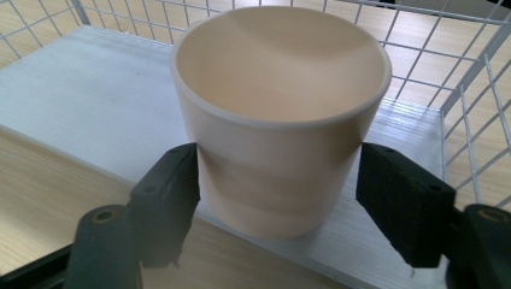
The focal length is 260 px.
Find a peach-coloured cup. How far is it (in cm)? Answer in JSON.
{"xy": [281, 70], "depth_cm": 16.2}
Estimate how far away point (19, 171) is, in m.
0.20
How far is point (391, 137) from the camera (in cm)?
19.4
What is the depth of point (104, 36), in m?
0.30
